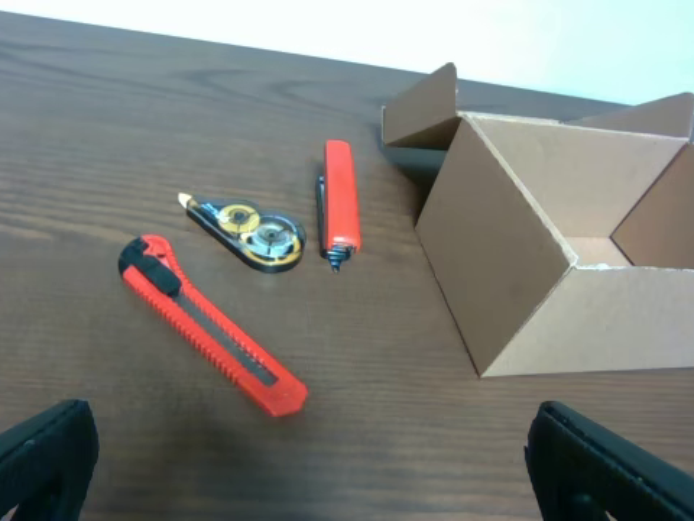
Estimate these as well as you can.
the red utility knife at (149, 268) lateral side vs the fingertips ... Left.
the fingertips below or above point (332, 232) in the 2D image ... Below.
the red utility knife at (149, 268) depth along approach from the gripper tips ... 17.6 centimeters.
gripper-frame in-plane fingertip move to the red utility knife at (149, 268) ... 9.4 centimeters left; 5.4 centimeters down.
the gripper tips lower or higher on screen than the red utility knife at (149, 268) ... Lower.
